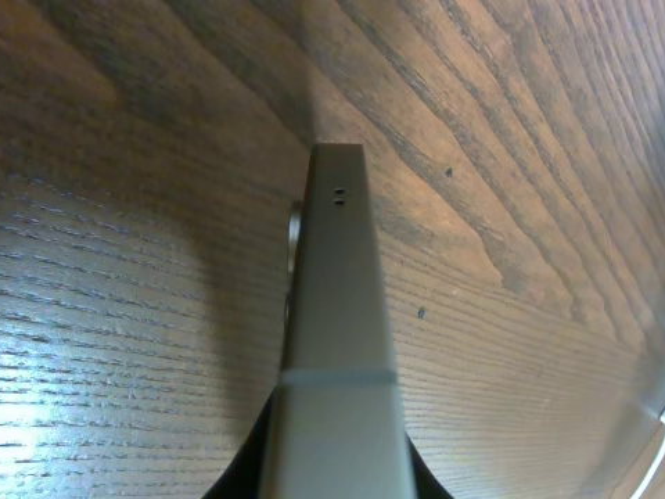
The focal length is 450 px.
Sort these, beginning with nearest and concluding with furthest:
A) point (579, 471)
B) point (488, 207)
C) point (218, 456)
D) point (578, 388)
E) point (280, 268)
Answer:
point (218, 456), point (280, 268), point (488, 207), point (578, 388), point (579, 471)

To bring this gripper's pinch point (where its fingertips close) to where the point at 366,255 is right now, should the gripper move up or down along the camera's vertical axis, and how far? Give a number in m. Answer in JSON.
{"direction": "up", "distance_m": 0.033}

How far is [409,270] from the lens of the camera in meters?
0.153

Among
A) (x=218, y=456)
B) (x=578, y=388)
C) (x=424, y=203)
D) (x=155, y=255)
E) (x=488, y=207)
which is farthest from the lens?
(x=578, y=388)

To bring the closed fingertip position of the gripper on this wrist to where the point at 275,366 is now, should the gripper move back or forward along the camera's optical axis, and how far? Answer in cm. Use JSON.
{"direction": "forward", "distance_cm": 4.1}

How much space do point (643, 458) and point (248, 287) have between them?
26.58 inches

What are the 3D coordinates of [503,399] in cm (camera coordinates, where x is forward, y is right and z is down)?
(24.3, 9.4, 8.2)

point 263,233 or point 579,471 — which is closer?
point 263,233

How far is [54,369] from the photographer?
9.9 centimetres

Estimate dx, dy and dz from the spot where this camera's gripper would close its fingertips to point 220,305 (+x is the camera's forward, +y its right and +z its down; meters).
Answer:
(0.021, -0.030, -0.019)

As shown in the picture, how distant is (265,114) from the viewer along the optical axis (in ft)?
0.335

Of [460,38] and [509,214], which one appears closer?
[460,38]

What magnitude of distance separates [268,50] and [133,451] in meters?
0.106

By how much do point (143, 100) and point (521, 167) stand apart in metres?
0.132

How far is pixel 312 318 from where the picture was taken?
0.205 ft

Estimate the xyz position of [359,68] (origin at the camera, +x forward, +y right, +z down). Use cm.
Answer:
(11.1, 0.7, -4.5)

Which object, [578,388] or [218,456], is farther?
[578,388]

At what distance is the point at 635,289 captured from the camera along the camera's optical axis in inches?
11.50

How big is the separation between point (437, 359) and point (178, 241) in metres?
0.124

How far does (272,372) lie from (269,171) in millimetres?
62

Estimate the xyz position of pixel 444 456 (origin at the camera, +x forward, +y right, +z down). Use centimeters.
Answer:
(6.5, 1.6, 3.0)

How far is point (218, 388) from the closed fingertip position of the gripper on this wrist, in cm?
4.6

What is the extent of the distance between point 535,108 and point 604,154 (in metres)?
0.064

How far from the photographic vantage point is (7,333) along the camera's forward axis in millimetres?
91

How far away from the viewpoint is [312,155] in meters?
0.106

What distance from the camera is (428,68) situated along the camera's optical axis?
0.402 feet

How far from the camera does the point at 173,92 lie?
9.0 cm
